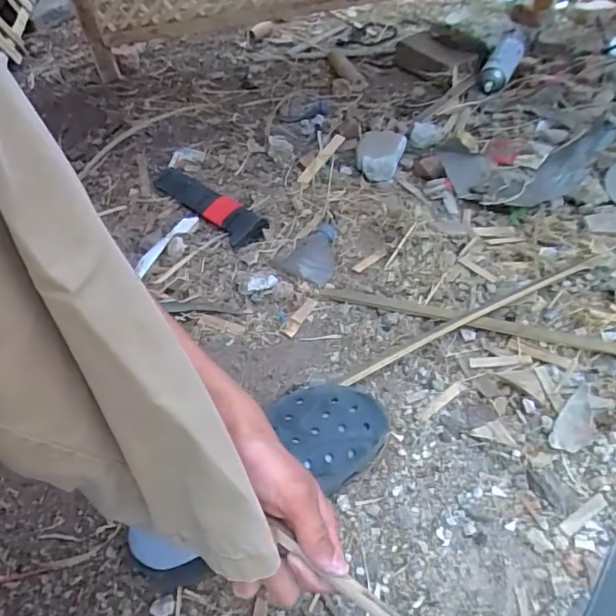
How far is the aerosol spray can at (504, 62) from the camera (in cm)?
119.5
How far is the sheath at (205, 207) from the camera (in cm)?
93.1
